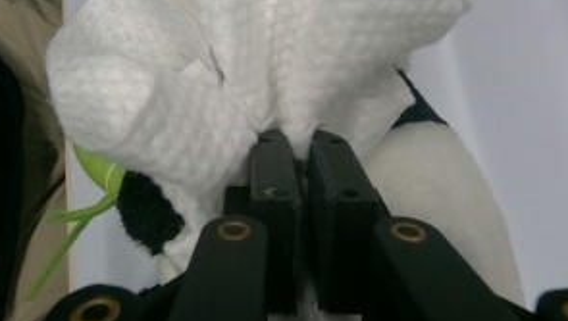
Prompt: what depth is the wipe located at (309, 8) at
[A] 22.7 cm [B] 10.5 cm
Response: [B]

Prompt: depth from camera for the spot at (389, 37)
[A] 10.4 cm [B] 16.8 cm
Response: [A]

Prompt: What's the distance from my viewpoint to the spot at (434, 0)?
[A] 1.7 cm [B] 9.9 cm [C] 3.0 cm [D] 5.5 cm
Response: [B]

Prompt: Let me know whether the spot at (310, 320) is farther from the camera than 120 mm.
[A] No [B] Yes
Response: [A]

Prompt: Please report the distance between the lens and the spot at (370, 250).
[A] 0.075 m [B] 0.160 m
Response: [A]

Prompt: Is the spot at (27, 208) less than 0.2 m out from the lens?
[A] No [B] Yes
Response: [A]

